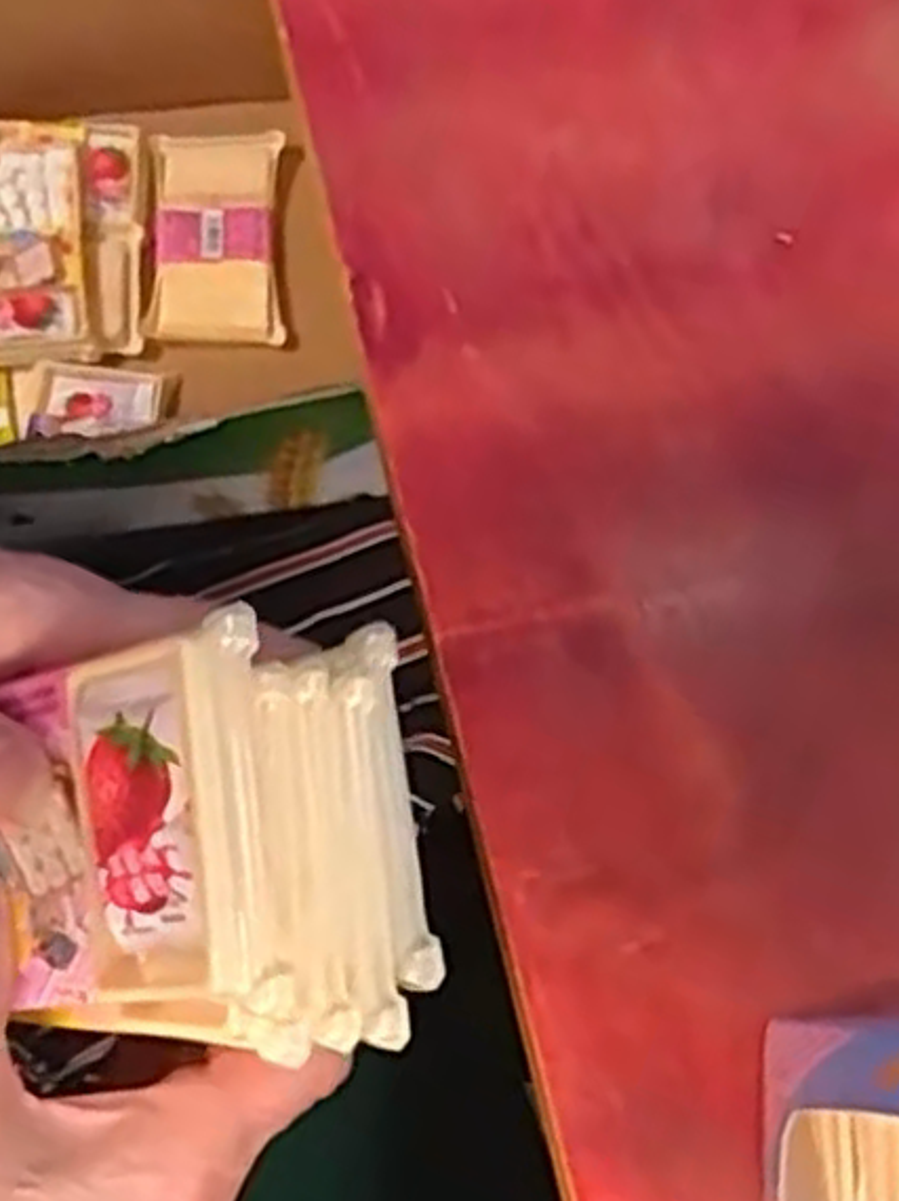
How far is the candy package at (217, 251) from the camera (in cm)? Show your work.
Edges: (217, 135), (217, 344)
Physical size: about 12.3 cm
Size in the image = 344 - 135 = 209 px
Focal length: about 1340 px
Distance = focal length * physical size / size in the image = 1340 * 12.3 / 209 = 78.9 cm
